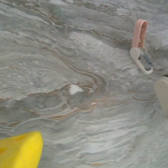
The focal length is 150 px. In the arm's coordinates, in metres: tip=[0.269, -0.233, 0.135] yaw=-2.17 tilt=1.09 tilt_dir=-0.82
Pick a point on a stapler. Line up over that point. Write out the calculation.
Stapler: pixel (141, 46)
Where the gripper would land: (71, 161)
Gap right in the image ≈ 0.115 m
Gap up in the image ≈ 0.227 m
Image right, in the arm's axes = (cos(yaw), sin(yaw)) = (cos(-2.17), sin(-2.17)) = (-0.564, -0.826)
Image up, in the arm's axes = (-sin(yaw), cos(yaw)) = (0.826, -0.564)
Move = gap right × image right + gap up × image up = 0.115 × (-0.564, -0.826) + 0.227 × (0.826, -0.564) = (0.123, -0.223) m
Target = tip + move = (0.269, -0.233) + (0.123, -0.223) = (0.392, -0.456) m
Length of the move = √(0.123² + (-0.223)²) = 0.255 m
Already lined up (within 0.02 m)? 0.255 ≥ 0.02, so no
